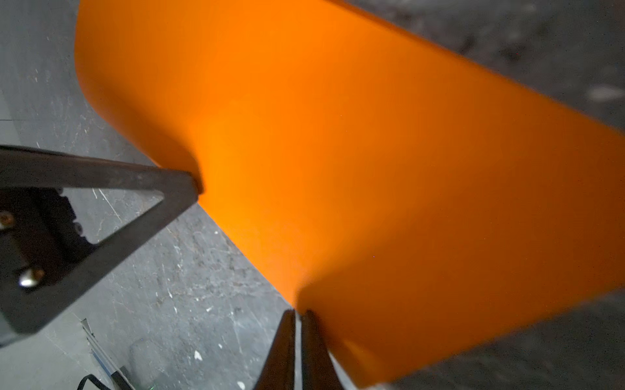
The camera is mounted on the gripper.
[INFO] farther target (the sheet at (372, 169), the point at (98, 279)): The point at (98, 279).
